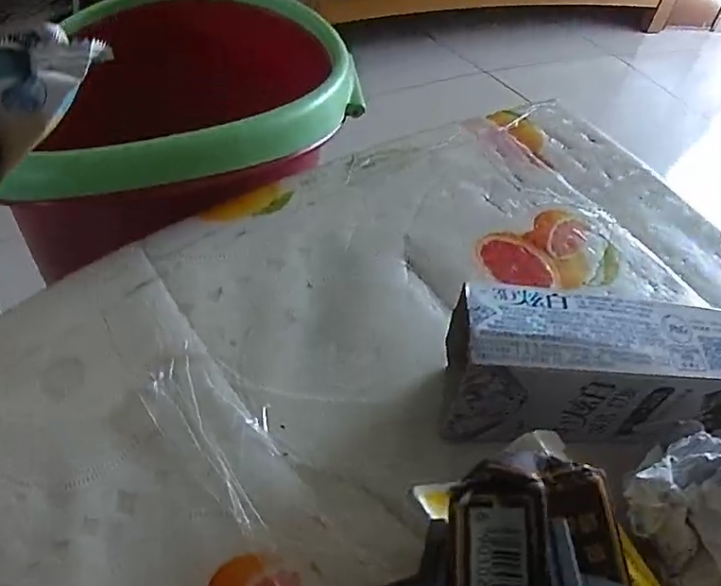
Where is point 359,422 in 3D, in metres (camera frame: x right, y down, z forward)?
(-0.001, 0.047, 0.209)

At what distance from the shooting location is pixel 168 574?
0.165 m

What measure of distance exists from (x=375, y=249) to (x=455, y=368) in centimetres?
9.3

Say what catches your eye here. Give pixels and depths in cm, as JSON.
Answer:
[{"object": "table", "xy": [30, 460], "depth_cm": 18.6}, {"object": "bin", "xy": [200, 111], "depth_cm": 46.2}, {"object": "long white-grey carton", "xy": [616, 375], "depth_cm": 17.4}]

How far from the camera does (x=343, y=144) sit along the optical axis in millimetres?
1088

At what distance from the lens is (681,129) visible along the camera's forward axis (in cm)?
138.2

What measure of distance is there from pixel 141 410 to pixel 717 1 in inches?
112.08

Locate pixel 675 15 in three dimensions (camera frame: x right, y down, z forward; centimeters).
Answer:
(119.4, -121.4, 195.9)

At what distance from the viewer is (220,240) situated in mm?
264

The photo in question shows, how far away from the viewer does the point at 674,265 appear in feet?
0.948

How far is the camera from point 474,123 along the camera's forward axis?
0.354 metres

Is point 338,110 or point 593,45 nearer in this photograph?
point 338,110

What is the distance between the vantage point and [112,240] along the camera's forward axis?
270 mm

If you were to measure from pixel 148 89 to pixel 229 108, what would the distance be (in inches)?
2.82

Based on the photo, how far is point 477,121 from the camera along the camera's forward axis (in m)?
0.357

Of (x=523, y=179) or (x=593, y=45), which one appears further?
(x=593, y=45)

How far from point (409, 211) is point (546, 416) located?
13.6 centimetres
